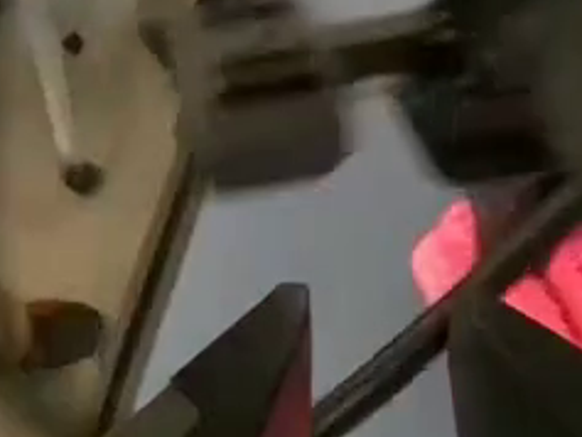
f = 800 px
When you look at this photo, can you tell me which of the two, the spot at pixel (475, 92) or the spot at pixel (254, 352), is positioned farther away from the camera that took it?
The spot at pixel (475, 92).
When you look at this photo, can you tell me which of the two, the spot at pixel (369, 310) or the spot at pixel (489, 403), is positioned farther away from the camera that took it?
The spot at pixel (369, 310).
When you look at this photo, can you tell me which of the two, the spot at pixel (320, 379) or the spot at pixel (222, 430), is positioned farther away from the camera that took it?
The spot at pixel (320, 379).
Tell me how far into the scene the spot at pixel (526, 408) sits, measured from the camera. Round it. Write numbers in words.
Eight centimetres.
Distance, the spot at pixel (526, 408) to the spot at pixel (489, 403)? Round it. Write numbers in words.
One centimetre.
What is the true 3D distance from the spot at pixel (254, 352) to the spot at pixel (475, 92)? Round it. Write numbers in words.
Ten centimetres.
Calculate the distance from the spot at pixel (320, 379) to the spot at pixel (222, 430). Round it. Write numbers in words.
Twenty centimetres.
